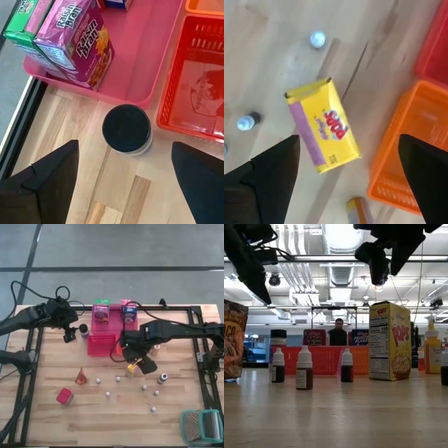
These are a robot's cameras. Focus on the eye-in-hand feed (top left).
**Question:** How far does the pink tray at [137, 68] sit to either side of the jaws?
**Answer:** Right 3.5 centimeters

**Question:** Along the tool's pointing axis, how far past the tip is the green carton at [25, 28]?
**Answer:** 14.1 centimeters

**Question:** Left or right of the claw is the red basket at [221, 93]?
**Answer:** Right

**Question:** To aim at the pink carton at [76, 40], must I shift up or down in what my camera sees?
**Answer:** Up

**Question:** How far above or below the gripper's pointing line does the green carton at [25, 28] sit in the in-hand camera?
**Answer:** Up 6.9 centimeters

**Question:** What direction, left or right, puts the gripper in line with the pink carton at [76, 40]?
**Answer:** Left

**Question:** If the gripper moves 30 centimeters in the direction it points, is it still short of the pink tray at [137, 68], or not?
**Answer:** No

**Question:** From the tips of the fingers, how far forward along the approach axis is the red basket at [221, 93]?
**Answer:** 17.2 centimeters

